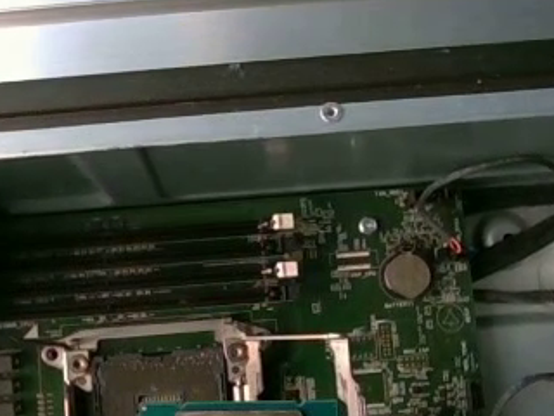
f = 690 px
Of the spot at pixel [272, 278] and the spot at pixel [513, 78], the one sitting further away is the spot at pixel [272, 278].
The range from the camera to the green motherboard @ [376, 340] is 30.9 centimetres.
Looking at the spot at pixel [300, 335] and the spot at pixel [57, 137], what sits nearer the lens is the spot at pixel [57, 137].
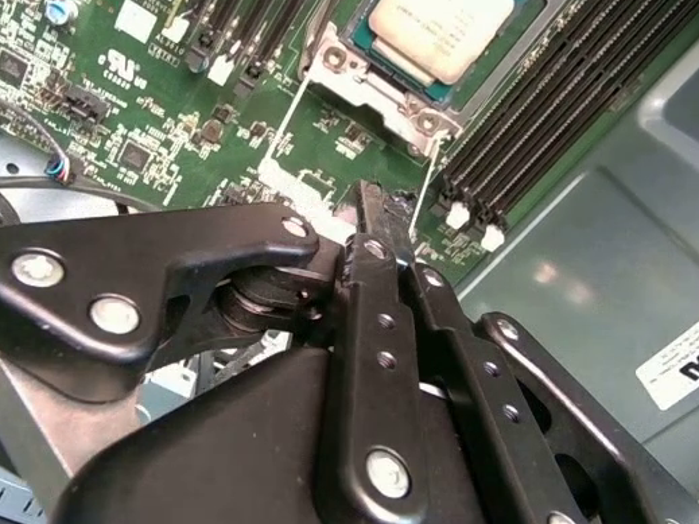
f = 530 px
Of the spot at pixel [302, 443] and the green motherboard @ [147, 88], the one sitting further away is the green motherboard @ [147, 88].
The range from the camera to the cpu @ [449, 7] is 19.3 centimetres.
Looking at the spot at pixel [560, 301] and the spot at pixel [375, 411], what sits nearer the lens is the spot at pixel [375, 411].
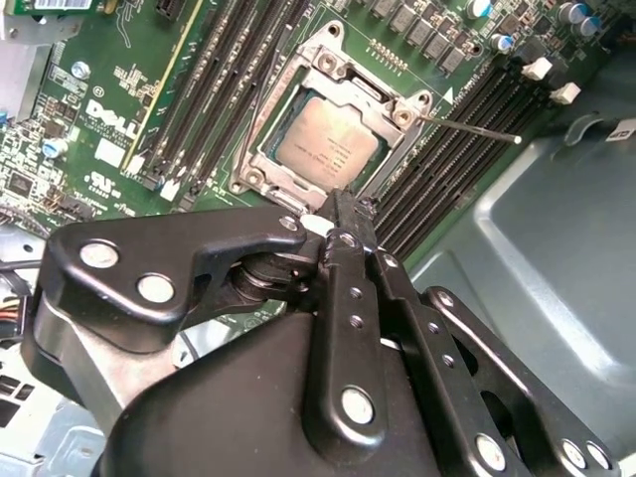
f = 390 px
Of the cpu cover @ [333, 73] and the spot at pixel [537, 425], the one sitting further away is the cpu cover @ [333, 73].
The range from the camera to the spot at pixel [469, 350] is 10.5 centimetres.
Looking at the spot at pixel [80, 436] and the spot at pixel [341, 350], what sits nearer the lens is the spot at pixel [341, 350].
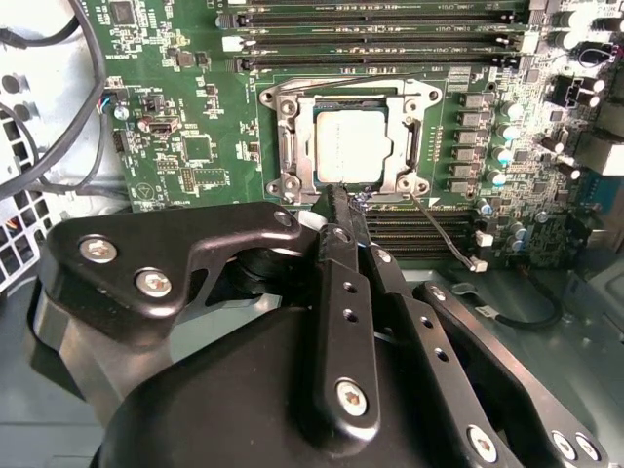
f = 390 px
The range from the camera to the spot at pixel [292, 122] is 22.3 centimetres.
